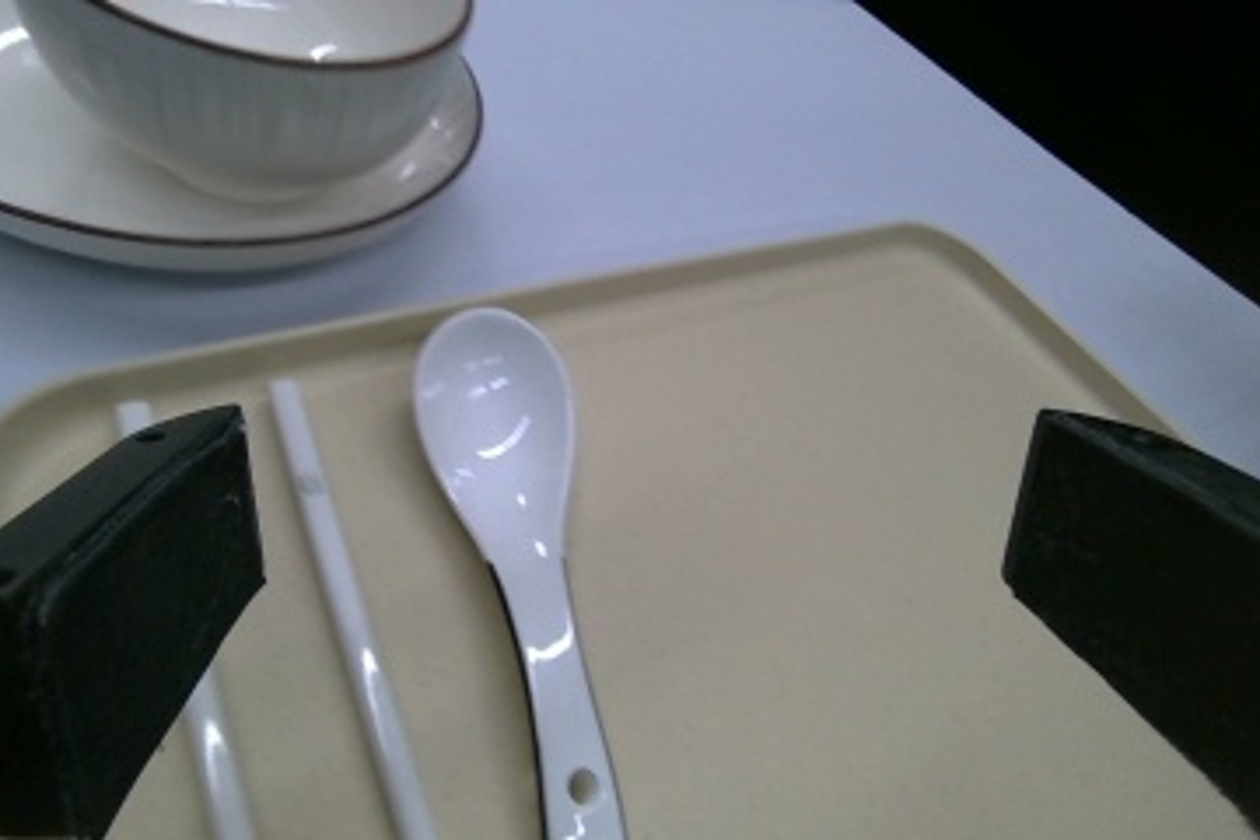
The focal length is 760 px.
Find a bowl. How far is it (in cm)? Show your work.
Location: (271, 96)
Opposite edges: (75, 101), (439, 101)
Apparent size = 439 - 75 = 364 px
Physical size ≈ 8.8 cm
Depth = focal length × physical size / apparent size = 760 × 8.8 / 364 = 18.4 cm
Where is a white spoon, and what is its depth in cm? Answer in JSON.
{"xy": [495, 400], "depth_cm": 19.6}
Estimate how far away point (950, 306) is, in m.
0.325
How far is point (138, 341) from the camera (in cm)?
19.4
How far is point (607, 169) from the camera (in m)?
0.314
